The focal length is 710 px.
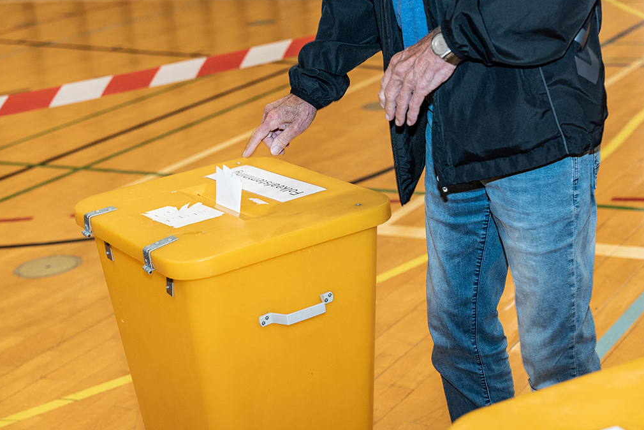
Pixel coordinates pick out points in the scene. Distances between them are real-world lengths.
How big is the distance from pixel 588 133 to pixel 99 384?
1.51 metres

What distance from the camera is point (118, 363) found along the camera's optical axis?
6.94ft

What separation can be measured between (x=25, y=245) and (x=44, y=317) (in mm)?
652

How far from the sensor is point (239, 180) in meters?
1.34

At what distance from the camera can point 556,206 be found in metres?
1.16

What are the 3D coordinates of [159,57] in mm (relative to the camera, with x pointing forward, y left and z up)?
(6287, 1427, 1383)

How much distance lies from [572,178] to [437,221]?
0.95 feet

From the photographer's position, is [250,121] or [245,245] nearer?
[245,245]

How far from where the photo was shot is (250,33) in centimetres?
704

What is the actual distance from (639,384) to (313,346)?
74 cm

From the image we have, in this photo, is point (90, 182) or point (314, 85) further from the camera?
point (90, 182)

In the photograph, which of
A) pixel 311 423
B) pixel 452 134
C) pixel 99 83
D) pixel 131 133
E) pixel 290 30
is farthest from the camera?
pixel 290 30

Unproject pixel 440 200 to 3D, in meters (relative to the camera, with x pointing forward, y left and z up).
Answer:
(1.35, -0.22, 0.03)

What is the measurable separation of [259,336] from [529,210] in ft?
1.72

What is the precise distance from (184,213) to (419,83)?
53 cm

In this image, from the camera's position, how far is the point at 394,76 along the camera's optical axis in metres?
1.16

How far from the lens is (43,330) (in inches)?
90.8

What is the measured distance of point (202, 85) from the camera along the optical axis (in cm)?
536

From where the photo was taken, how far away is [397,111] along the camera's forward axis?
1194 mm

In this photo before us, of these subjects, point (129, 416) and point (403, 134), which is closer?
point (403, 134)

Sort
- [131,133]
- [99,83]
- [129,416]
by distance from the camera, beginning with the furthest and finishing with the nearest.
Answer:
[131,133] > [99,83] > [129,416]

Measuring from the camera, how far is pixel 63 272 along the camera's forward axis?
2684 mm

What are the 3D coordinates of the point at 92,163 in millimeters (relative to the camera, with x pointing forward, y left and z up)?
(3900, 1254, 284)
